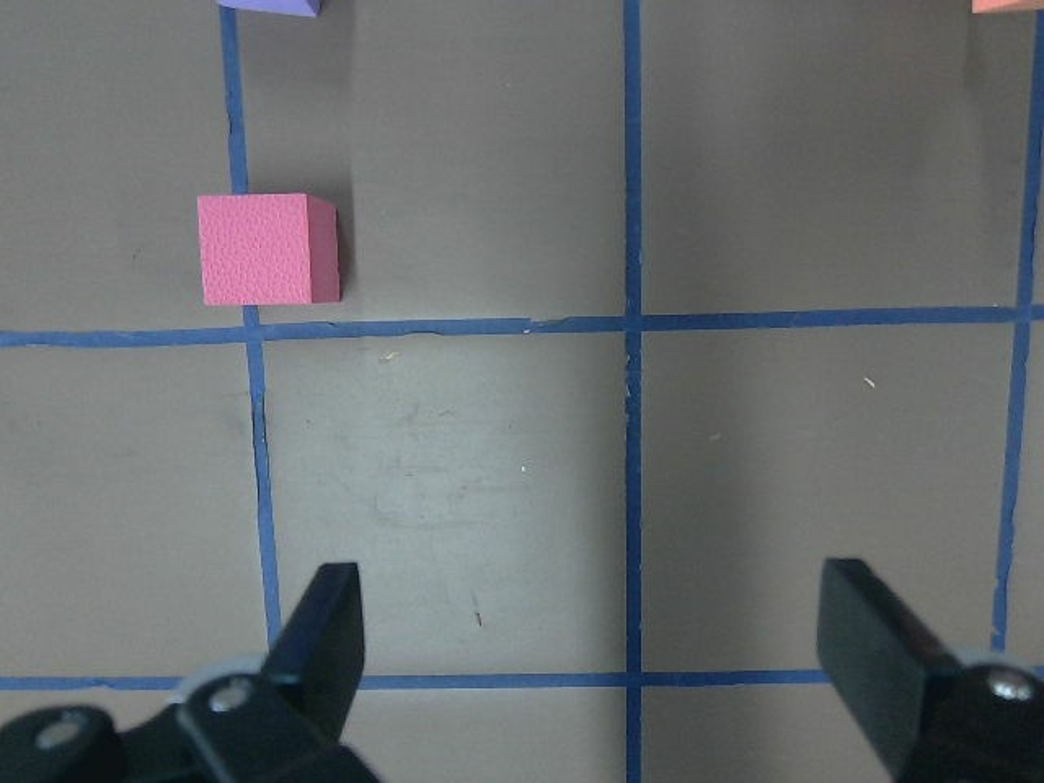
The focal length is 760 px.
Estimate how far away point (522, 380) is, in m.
0.484
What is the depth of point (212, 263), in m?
0.418
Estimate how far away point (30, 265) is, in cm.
48.0
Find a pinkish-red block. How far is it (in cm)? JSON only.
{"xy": [266, 243], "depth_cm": 41.6}
